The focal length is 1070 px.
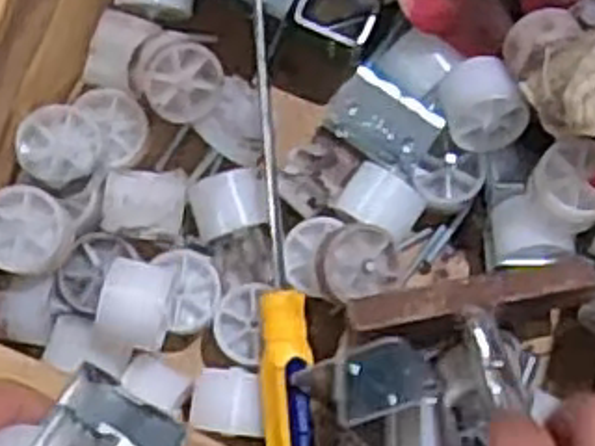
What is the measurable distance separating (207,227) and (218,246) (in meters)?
0.015

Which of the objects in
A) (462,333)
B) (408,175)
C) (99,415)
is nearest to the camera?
(99,415)

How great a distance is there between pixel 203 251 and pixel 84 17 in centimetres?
11.6

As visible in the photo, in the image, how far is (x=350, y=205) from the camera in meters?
0.463

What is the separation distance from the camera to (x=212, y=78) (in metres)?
0.461

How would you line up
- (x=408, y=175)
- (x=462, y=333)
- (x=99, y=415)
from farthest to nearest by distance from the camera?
(x=408, y=175) → (x=462, y=333) → (x=99, y=415)

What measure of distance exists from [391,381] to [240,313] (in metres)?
0.072

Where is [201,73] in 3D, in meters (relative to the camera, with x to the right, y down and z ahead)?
(-0.041, -0.064, 0.459)

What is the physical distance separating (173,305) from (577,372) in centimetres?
18.3

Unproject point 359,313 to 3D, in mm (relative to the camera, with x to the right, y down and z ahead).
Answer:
(25, 36, 426)

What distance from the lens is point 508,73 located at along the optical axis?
1.471 feet

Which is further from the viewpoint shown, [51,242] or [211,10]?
[211,10]

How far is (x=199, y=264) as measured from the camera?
468mm

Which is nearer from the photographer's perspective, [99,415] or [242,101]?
[99,415]

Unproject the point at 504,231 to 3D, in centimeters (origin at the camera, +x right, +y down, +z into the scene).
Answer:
(9.0, 0.4, 45.9)

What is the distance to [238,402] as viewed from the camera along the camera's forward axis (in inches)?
17.90

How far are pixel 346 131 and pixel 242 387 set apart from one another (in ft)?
0.387

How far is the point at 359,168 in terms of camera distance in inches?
18.50

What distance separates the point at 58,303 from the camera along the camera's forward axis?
46.1cm

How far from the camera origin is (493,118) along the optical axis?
17.71 inches

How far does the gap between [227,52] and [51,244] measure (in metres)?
0.123

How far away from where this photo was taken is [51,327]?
459 mm
